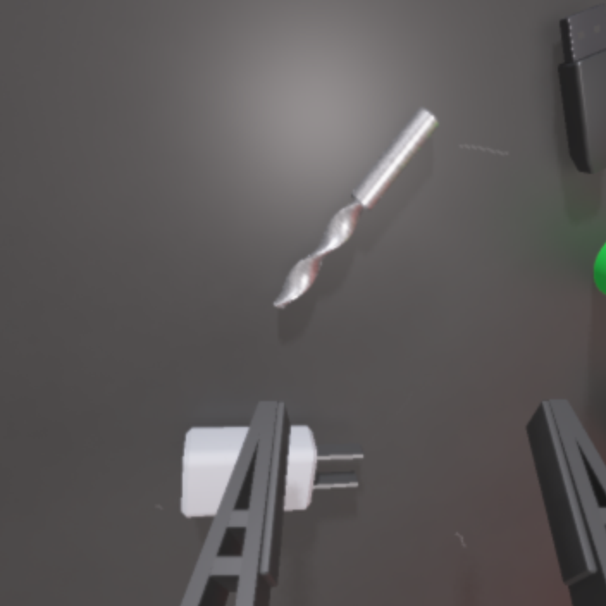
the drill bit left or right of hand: Left
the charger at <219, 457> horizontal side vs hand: Left
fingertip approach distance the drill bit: 5.5 centimetres
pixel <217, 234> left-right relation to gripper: Left
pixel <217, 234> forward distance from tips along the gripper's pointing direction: 4.8 centimetres
